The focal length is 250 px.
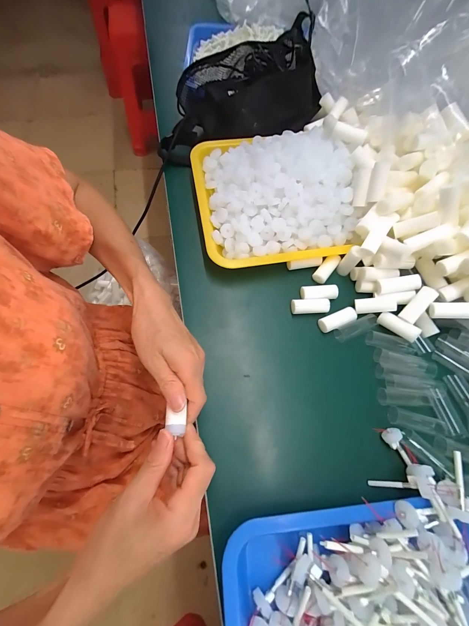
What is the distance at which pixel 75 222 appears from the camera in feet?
0.922

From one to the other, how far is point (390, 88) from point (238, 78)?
0.846 feet

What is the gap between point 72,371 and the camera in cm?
23.4

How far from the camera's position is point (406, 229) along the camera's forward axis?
1.135 ft

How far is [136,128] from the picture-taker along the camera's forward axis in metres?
1.390

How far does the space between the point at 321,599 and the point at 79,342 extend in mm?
315

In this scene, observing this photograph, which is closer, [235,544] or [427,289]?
[235,544]

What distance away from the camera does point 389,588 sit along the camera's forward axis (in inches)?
8.10

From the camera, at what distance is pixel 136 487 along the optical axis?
0.679 ft

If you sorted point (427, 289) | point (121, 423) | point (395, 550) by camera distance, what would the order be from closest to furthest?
point (395, 550), point (427, 289), point (121, 423)

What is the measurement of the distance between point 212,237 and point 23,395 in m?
0.280

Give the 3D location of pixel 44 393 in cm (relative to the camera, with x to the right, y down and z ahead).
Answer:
(-16.1, 6.8, 21.1)

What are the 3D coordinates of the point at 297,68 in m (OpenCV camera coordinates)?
(0.110, -0.427, 0.437)

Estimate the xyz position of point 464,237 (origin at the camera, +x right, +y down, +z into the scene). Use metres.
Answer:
(0.275, -0.091, 0.304)

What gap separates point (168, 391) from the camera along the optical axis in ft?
0.794

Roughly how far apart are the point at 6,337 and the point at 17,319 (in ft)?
0.053

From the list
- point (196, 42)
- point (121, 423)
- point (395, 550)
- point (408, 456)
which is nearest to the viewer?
point (395, 550)

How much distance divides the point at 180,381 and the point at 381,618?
25.8 cm

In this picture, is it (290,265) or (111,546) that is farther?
(290,265)

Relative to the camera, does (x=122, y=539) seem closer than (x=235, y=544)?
Yes

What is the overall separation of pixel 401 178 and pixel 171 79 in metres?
1.223

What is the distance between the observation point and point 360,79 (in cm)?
41.0

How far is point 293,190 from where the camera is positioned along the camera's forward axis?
36.5 cm
